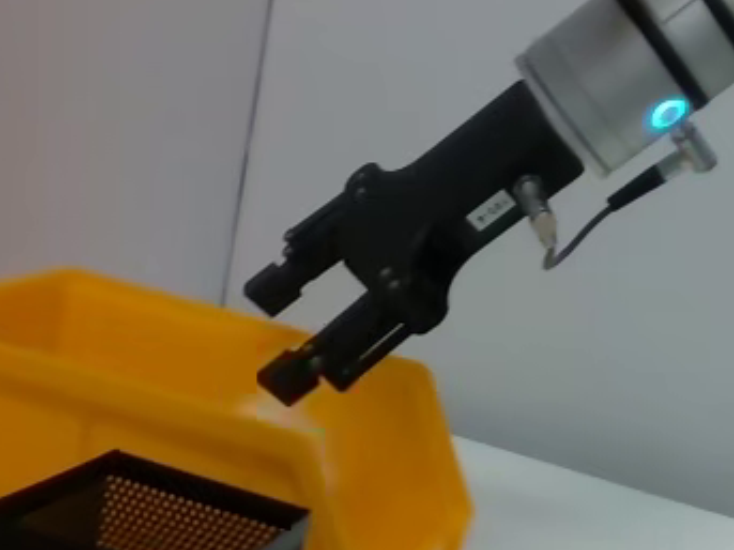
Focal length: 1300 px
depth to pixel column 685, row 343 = 89.5 cm
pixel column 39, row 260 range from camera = 70.9 cm
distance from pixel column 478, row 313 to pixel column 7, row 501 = 59.5 cm
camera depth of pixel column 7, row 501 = 36.7 cm
